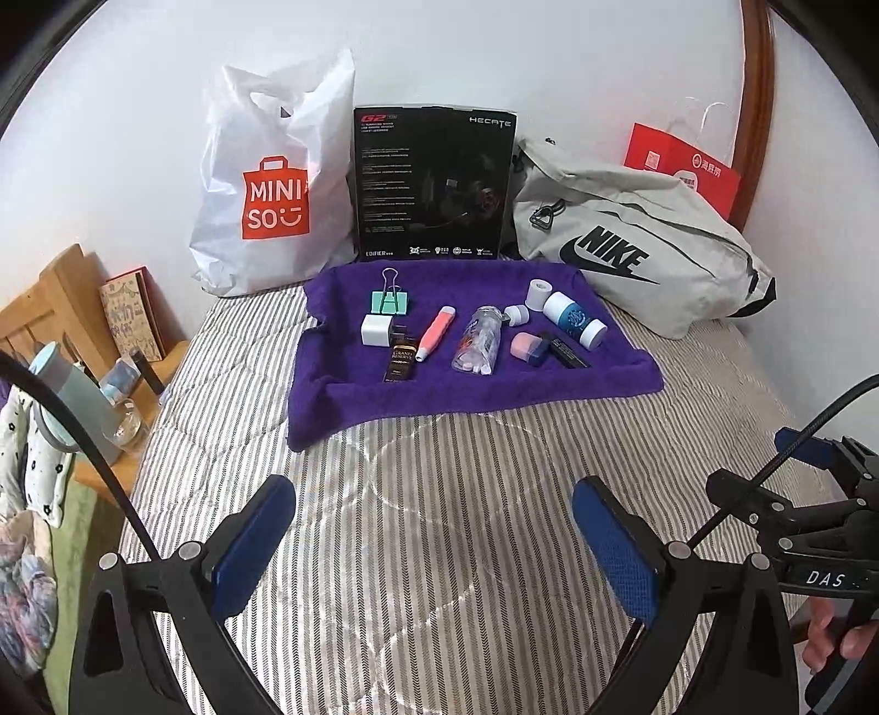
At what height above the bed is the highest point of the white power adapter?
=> 32 mm
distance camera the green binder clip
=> 378 mm
